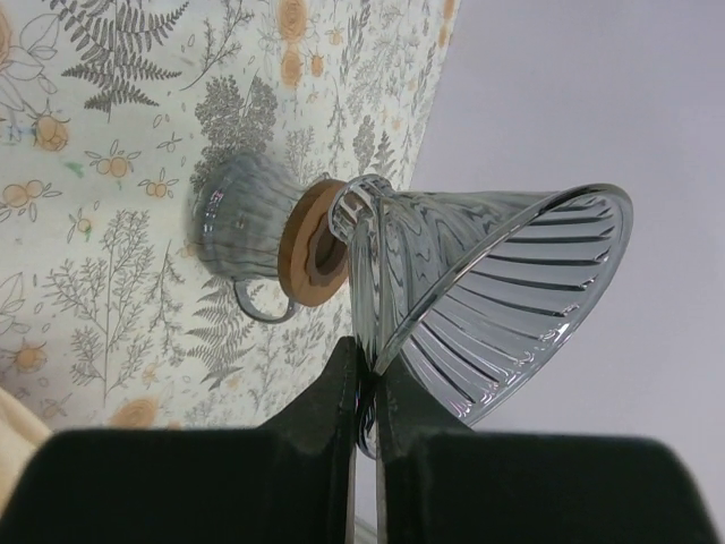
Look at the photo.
Along the viewing direction, how far away is point column 219, row 70?

Approximately 32.8 cm

What's the depth to point column 520, row 342?

Approximately 18.4 cm

Estimate the distance between the camera and point column 691, row 295.

Approximately 57.0 cm

Distance of point column 499, row 98 from the lens?

Approximately 65.5 cm

